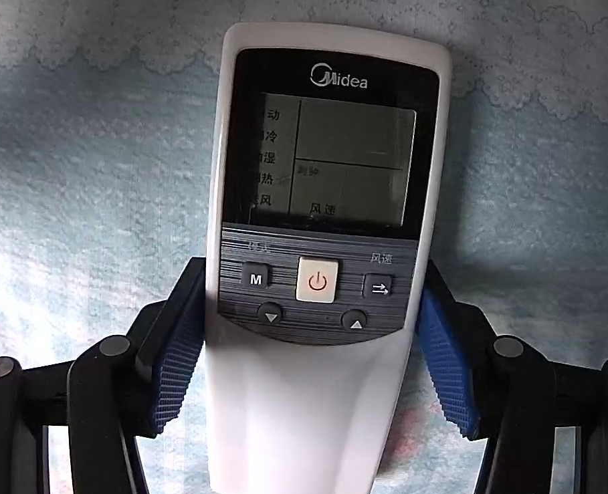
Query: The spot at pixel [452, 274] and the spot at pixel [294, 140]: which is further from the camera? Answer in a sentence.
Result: It's the spot at pixel [452, 274].
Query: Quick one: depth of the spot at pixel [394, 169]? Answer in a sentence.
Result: I'd say 0.098 m.
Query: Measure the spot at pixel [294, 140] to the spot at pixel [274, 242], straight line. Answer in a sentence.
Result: They're about 0.026 m apart.
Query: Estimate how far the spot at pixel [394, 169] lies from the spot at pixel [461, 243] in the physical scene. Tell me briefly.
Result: Approximately 0.040 m.
